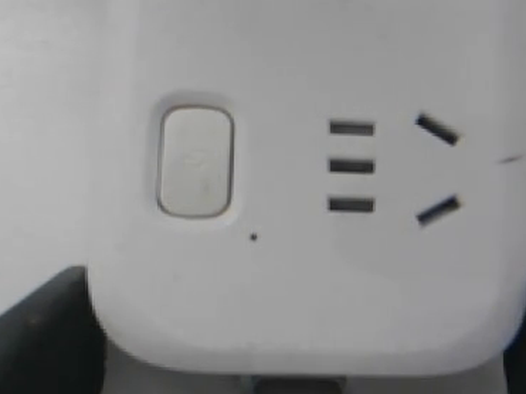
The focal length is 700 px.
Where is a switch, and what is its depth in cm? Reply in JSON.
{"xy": [196, 149], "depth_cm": 11.0}
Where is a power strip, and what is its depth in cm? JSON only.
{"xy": [309, 186], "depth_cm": 10.8}
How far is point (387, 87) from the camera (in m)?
0.113
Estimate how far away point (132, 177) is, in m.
0.109
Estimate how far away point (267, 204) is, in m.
0.107
